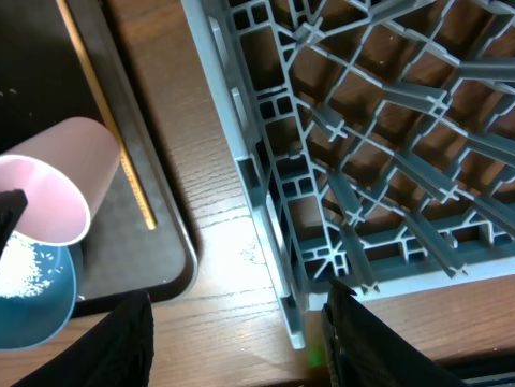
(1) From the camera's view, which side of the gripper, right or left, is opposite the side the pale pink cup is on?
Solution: right
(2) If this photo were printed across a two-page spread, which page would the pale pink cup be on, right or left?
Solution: left
